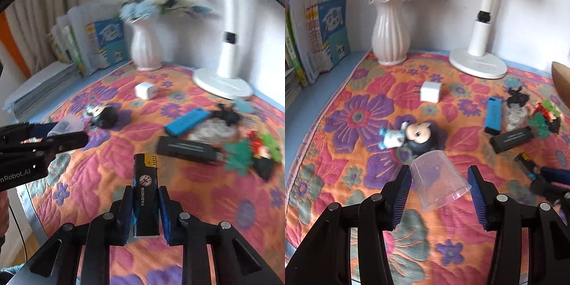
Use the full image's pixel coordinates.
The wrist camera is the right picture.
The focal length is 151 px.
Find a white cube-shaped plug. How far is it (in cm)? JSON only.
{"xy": [431, 92], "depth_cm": 23.0}
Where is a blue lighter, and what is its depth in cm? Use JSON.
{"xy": [494, 116], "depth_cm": 22.2}
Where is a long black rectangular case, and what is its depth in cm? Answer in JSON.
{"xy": [511, 139], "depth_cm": 19.5}
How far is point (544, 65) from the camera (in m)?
0.45
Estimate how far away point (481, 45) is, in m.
0.34
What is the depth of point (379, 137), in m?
0.19
